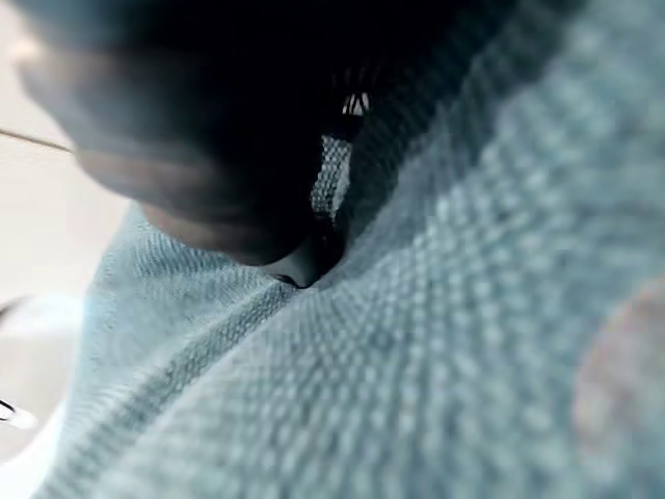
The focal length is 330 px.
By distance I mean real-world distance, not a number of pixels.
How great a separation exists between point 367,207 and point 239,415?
0.057m

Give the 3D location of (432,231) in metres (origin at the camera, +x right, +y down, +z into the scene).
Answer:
(0.022, -0.006, 0.062)

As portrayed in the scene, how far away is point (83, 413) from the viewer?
11.1 cm

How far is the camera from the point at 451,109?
61 millimetres

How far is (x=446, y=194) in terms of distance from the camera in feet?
0.201

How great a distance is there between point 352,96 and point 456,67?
1.12 inches

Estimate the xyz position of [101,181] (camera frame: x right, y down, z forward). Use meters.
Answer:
(-0.039, -0.015, 0.060)

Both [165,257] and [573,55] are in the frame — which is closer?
[573,55]

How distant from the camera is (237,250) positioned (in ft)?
0.256

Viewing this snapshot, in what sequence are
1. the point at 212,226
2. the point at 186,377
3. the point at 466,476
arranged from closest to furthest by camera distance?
the point at 466,476 < the point at 212,226 < the point at 186,377

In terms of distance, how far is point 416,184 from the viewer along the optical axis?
6.8 centimetres

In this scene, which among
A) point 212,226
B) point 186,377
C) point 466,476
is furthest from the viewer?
point 186,377

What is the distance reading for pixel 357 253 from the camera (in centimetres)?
8.4

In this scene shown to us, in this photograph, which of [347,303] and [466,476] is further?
[347,303]

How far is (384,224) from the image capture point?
76mm

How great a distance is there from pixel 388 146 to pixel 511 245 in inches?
1.51

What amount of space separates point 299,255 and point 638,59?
0.230 feet

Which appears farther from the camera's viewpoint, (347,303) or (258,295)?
(258,295)

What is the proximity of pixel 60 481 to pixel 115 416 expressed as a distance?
21 millimetres

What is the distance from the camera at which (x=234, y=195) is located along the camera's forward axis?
6.1 cm

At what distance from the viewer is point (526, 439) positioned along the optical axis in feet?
0.139

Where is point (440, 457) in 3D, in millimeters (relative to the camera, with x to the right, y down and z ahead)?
(17, 27, 46)

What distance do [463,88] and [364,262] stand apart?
3.9 centimetres
